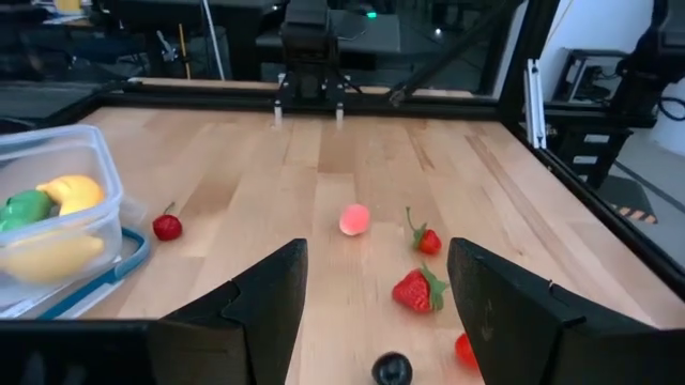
Q: Determine the vertical component, in the gripper camera image, of the dark blueberry seen at (x=393, y=359)'s offset from the gripper's pointing line. A rough figure will do. Spell it out.
A: Down five inches.
Q: Compute the lateral displacement of the strawberry seen at (x=417, y=290) from the center of the fingertips. A rough figure will do. Spell it out.
A: Right two inches.
Q: Is the dark blueberry seen at (x=393, y=359) sitting left or right of the fingertips?
A: Right.
Q: how far is the hand from the pink ball seen at (x=355, y=218) at the finger tips
A rough figure will do. Spell it out.
A: Nine inches.
Q: What's the vertical misalignment between the gripper heading and the strawberry seen at (x=417, y=290), seen in the wrist cam? A rough figure will do. Spell it out.
A: Down four inches.
Q: How far is it, along the gripper's heading, from the fingertips to the dark blueberry seen at (x=393, y=359)? A rough figure will do. Spell it out.
A: Three inches.
